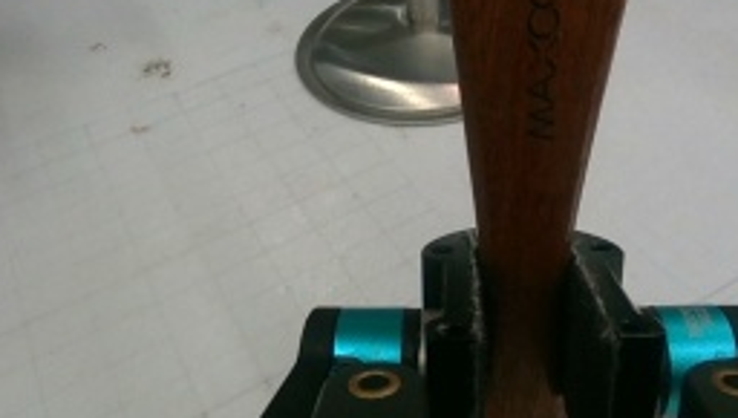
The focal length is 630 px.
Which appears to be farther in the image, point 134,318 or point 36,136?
point 36,136

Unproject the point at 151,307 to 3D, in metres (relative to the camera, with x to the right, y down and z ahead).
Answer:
(-0.086, 0.040, 0.262)

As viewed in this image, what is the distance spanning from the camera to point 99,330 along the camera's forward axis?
0.258m

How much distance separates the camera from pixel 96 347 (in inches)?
9.92

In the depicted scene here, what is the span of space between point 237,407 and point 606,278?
17.3cm

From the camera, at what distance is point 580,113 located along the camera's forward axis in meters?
0.071

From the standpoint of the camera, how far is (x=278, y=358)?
0.235 m

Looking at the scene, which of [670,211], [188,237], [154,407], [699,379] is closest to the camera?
[699,379]

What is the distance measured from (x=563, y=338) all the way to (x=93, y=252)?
249 millimetres

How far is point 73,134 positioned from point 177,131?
5.6 centimetres

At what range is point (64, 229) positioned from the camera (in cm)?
30.2

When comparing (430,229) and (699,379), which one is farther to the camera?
(430,229)

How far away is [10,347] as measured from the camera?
25.9 centimetres

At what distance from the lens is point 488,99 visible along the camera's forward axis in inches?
2.85

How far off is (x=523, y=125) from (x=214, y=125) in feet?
0.940

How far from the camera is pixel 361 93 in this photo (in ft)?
1.111

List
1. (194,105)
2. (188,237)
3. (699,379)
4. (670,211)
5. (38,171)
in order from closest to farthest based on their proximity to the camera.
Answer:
(699,379) → (670,211) → (188,237) → (38,171) → (194,105)

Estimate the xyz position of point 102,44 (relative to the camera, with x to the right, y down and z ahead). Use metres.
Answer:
(-0.160, -0.099, 0.415)

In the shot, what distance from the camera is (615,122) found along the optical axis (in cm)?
30.2

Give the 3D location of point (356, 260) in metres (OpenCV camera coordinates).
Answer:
(-0.005, 0.022, 0.263)

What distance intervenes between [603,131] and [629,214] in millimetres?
57

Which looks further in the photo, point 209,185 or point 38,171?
point 38,171
